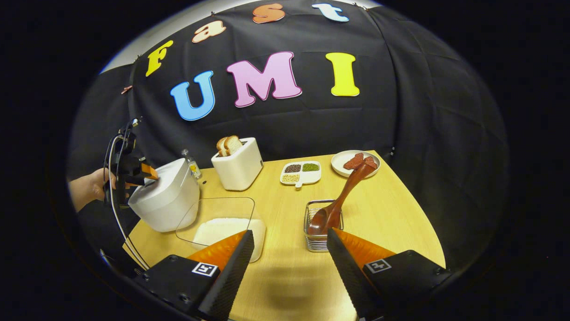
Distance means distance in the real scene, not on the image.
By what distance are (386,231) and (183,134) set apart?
1.122 meters

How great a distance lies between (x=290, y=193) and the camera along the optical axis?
0.503m

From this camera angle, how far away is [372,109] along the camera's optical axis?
70.3cm

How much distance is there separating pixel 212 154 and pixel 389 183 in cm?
93.6

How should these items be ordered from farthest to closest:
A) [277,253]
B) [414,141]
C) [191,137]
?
[191,137], [414,141], [277,253]

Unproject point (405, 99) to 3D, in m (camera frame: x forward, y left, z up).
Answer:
(0.576, -0.689, 0.417)

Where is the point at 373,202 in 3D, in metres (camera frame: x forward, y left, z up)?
(0.365, -0.259, -0.136)

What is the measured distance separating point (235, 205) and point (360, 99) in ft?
2.705

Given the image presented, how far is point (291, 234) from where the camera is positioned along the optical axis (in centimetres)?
34.2

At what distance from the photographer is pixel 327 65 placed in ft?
2.007

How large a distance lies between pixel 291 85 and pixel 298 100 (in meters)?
0.102

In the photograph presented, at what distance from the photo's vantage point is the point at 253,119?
0.768m

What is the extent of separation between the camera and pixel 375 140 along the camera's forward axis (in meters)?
0.790

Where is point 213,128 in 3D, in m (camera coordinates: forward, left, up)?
(0.790, 0.420, 0.217)

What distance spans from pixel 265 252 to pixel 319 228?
0.158 meters

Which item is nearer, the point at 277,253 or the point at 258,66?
the point at 277,253

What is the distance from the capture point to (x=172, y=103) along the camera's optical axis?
675 millimetres

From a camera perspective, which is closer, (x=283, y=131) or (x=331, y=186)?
(x=331, y=186)

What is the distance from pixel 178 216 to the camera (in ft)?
1.220

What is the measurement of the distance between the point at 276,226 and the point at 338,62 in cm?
88.6

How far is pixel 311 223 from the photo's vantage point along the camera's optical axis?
283mm

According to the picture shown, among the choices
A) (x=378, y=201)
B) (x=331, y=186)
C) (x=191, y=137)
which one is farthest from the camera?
(x=191, y=137)

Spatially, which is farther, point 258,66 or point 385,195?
point 258,66
